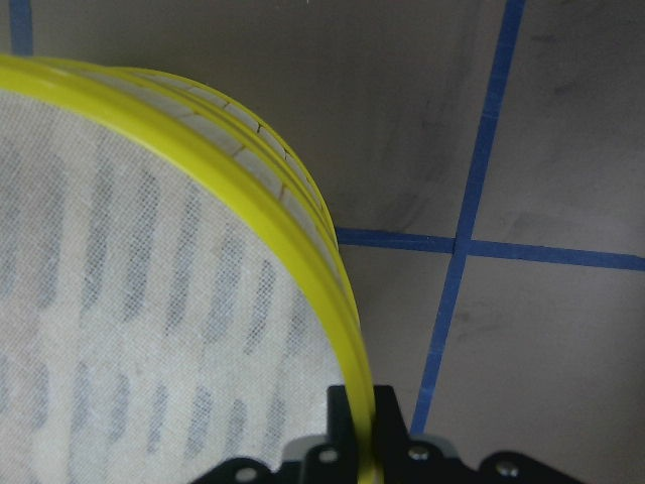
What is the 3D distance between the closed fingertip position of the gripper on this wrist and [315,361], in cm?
2.3

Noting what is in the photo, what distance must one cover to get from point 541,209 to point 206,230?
0.687ft

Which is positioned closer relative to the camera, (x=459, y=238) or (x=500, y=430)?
(x=459, y=238)

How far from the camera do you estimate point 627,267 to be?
0.970ft

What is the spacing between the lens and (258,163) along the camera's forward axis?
125mm

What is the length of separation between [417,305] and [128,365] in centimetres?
17.8

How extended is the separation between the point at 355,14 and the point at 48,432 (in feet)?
0.747

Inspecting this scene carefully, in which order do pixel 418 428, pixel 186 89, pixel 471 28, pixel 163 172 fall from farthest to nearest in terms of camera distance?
pixel 418 428, pixel 471 28, pixel 186 89, pixel 163 172

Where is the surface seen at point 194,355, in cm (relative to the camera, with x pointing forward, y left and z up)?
(16.7, 4.8, -4.2)

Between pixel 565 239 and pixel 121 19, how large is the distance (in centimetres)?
27.5

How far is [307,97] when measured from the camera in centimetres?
24.5

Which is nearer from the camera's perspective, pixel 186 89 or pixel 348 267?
pixel 186 89

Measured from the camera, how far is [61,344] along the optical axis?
163 mm

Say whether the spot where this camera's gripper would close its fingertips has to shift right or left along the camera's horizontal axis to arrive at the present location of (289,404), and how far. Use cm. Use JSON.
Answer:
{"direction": "left", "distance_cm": 2.5}

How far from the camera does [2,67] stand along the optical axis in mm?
106

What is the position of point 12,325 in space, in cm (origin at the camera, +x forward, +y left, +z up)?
(16.0, 10.9, -3.0)

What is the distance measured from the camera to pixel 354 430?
129 millimetres

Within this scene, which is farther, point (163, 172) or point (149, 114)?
point (163, 172)

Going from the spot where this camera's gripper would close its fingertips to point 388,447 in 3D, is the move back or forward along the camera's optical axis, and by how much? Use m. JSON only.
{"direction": "back", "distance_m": 0.041}

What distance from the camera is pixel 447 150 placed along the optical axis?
26.1 cm

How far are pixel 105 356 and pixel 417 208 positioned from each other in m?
0.178

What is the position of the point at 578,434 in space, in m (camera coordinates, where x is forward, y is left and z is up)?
(0.337, -0.182, -0.142)

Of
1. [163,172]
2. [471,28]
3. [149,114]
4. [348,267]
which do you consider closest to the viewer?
[149,114]

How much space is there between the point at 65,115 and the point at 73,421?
0.113 meters

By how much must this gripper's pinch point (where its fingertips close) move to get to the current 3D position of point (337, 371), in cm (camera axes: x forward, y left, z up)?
(0.4, 0.8, 1.4)

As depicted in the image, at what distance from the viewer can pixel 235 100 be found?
240mm

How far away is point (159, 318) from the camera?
0.532ft
